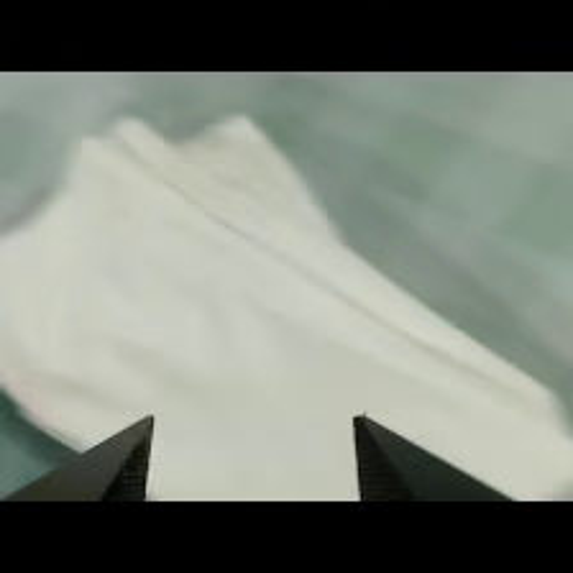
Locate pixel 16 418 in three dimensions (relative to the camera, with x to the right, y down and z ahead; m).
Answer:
(-0.140, 0.060, 0.355)

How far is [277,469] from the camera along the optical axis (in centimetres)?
30.6

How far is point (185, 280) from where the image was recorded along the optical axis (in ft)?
1.062

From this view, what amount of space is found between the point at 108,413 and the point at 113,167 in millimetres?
142

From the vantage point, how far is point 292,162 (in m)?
0.308

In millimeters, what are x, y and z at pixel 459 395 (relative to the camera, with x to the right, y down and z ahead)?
(100, 37, 280)

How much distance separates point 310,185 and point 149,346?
4.91 inches

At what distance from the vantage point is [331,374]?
296 mm

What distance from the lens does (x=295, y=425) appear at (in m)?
0.303

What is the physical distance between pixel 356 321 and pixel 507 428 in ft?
0.281

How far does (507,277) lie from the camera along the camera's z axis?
10.76 inches

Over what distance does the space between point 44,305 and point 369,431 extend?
0.775 ft

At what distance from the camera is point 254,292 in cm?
31.2

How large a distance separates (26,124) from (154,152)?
0.290 feet

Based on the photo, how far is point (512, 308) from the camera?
0.273m

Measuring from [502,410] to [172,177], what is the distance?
209 mm

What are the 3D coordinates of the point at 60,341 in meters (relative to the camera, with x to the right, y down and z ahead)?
(-0.111, 0.014, 0.346)

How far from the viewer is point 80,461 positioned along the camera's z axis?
0.153 metres
